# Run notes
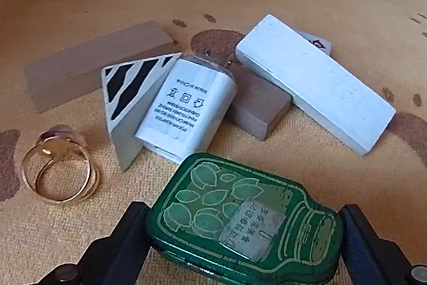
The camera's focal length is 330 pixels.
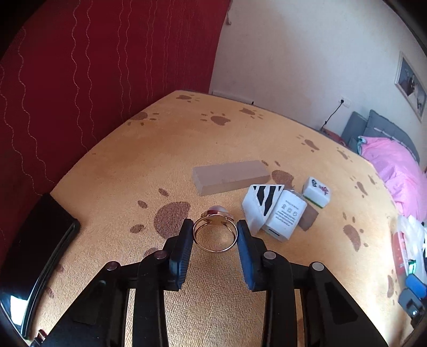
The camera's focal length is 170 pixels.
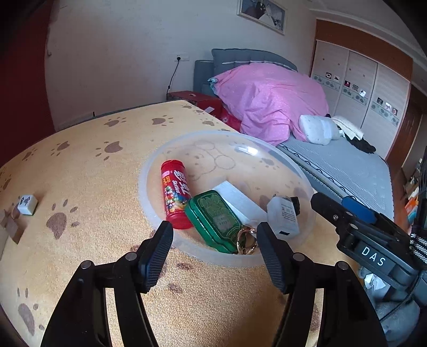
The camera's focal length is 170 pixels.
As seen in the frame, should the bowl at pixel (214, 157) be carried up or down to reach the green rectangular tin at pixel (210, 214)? down
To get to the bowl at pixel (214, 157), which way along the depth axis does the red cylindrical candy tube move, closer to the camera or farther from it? farther
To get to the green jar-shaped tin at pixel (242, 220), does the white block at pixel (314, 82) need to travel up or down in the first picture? down
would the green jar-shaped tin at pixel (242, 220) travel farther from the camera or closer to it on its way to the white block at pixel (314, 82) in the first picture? farther
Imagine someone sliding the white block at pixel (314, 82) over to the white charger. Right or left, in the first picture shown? left
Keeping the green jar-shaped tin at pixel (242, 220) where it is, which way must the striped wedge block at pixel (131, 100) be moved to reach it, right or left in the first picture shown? right
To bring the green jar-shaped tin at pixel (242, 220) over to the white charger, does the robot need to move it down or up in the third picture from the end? up
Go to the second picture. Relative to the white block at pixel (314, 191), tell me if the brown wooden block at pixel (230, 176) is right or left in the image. left
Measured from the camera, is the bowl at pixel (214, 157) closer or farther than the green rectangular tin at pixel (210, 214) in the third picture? farther
